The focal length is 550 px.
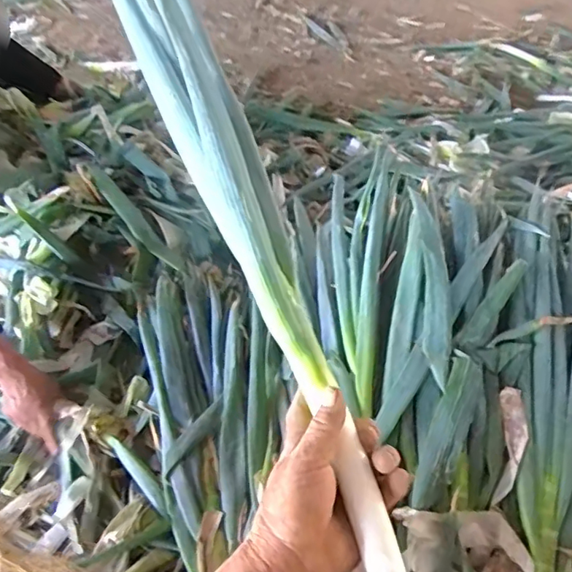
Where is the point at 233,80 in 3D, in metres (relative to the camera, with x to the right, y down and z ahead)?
(-0.181, -0.724, 2.113)

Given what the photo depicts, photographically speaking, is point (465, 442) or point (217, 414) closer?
point (465, 442)

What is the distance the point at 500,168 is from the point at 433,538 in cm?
119.5

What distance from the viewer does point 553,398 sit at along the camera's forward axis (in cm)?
71.7

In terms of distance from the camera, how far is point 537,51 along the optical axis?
2.27m

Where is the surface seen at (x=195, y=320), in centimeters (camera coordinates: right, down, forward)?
(-17.5, 7.3, 107.7)

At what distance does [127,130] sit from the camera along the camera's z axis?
1303mm

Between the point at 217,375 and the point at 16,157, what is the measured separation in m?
0.72

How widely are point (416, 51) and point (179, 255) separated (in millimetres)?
1580

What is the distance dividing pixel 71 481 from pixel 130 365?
304 millimetres

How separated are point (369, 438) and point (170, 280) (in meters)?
0.87

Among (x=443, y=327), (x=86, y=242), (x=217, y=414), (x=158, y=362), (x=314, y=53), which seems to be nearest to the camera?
(x=443, y=327)

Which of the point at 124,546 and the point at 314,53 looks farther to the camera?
the point at 314,53

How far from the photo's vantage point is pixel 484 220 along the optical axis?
35.59 inches

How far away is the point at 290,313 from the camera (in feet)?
1.29

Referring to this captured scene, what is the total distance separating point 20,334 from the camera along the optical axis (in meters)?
1.12

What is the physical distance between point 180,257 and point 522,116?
1.25 m

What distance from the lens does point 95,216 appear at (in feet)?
4.07

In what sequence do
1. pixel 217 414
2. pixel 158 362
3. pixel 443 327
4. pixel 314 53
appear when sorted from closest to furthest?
pixel 443 327 < pixel 217 414 < pixel 158 362 < pixel 314 53

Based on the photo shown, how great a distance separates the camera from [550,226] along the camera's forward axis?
885 millimetres

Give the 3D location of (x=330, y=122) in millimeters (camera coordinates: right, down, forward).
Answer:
(143, -491, 1769)

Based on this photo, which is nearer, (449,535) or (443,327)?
(449,535)

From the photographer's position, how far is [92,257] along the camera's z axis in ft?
4.13
